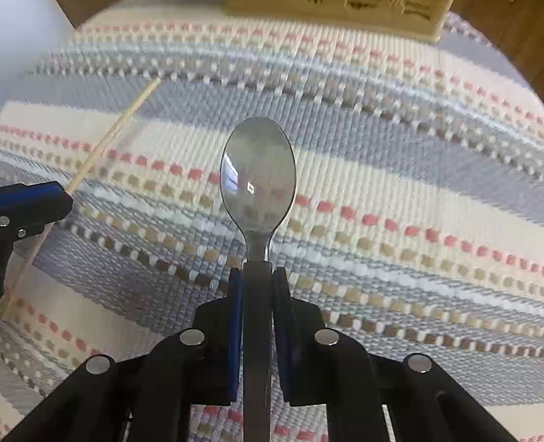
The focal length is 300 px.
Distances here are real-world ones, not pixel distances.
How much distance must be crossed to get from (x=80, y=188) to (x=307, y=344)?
0.569 feet

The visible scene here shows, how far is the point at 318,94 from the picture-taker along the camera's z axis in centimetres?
17.6

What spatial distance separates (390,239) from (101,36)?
11.46 inches

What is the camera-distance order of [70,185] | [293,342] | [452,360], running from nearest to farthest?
[293,342] → [452,360] → [70,185]

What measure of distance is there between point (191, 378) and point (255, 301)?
0.042 m

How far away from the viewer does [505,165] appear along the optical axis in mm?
156

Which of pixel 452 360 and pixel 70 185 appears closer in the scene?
pixel 452 360

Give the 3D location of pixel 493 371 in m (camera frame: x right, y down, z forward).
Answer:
(0.130, 0.089, 0.126)

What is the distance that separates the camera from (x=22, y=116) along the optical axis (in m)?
0.197

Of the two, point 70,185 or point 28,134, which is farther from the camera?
point 28,134

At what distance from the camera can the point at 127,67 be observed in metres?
0.195

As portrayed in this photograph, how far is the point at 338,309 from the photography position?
143 millimetres

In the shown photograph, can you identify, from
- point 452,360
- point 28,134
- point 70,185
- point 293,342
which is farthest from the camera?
point 28,134

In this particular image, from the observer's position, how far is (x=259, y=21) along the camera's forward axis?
19.8 centimetres

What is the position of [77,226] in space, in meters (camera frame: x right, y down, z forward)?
(-0.123, 0.005, 0.164)

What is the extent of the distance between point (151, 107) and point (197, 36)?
0.237 ft

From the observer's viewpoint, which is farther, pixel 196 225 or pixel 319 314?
pixel 196 225

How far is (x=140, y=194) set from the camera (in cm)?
16.6

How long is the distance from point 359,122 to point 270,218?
0.277 feet

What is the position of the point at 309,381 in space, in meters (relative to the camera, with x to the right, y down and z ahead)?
(0.010, 0.040, 0.068)

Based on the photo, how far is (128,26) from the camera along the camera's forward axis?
0.691ft

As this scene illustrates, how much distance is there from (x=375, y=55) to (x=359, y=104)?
49mm

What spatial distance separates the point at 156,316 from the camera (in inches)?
5.82
